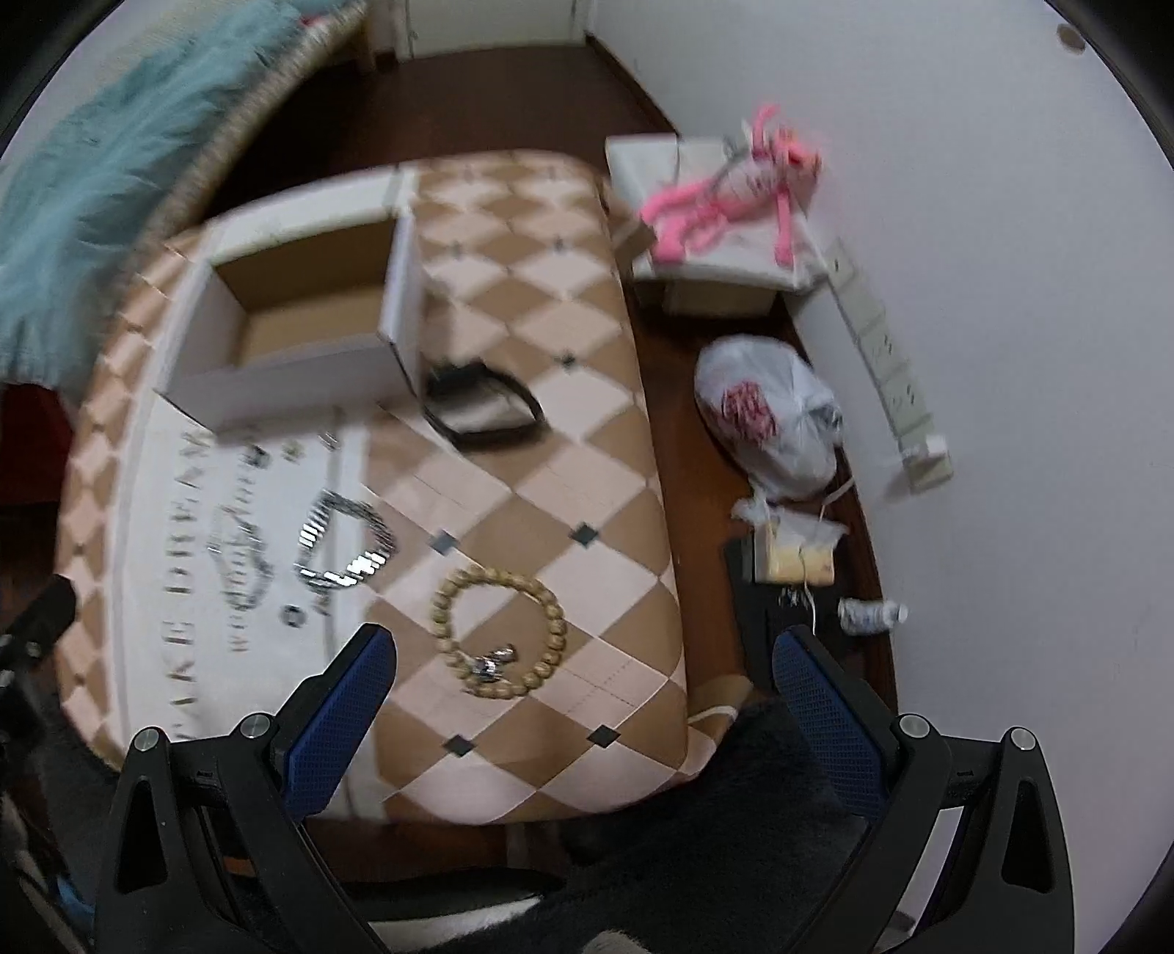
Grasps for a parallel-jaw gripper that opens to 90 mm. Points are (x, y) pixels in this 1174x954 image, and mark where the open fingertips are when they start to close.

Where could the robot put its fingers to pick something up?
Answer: [[437, 456], [513, 362]]

